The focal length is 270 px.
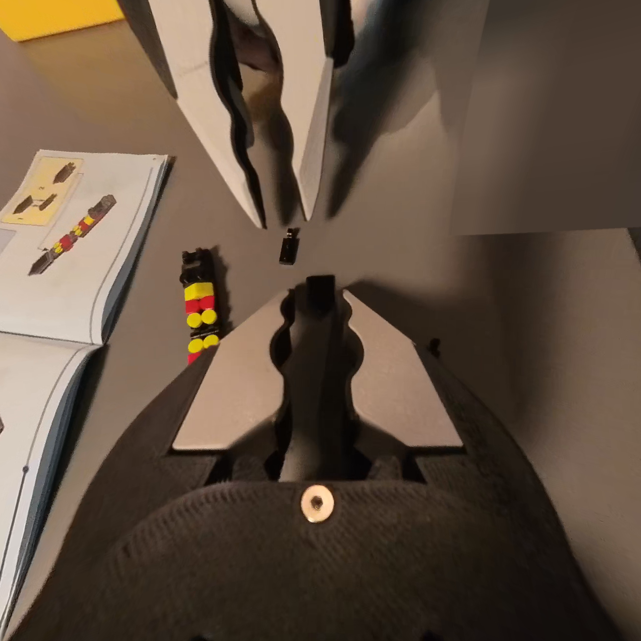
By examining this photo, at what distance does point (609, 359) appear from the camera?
13.8 centimetres

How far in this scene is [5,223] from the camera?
178 millimetres

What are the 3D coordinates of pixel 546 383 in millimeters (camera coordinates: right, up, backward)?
(114, -32, -136)

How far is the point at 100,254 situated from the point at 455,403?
20.6cm

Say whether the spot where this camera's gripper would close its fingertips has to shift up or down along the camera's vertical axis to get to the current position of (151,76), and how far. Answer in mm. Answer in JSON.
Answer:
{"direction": "up", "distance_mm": 181}

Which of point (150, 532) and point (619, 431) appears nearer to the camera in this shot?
point (150, 532)

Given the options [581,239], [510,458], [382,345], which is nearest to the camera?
[510,458]

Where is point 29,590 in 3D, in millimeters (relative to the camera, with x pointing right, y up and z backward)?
(-133, -123, -122)

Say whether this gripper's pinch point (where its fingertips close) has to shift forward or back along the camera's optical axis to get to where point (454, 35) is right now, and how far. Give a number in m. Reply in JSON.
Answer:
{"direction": "forward", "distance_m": 0.060}

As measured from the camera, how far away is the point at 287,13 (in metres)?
0.106

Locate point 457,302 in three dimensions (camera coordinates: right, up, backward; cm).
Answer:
(7.7, 1.0, -15.1)

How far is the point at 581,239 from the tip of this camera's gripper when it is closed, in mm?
156

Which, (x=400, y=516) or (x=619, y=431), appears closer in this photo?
(x=400, y=516)

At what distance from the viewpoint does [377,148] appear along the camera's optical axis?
0.606ft

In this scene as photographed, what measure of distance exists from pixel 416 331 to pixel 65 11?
38.3 cm

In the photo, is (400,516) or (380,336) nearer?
(400,516)

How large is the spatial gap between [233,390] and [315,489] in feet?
0.122

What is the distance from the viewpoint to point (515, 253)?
0.517ft

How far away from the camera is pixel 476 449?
0.063m

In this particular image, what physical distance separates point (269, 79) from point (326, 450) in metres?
0.266

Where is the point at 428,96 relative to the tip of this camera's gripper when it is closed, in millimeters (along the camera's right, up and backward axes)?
(79, 147, -43)

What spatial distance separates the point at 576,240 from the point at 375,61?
194 mm

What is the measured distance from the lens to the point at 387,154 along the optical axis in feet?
0.600

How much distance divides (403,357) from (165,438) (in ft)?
0.235

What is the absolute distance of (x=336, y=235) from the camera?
0.167 meters

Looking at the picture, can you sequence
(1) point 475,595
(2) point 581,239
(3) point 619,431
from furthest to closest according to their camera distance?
1. (2) point 581,239
2. (3) point 619,431
3. (1) point 475,595

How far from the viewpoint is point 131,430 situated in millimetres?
67
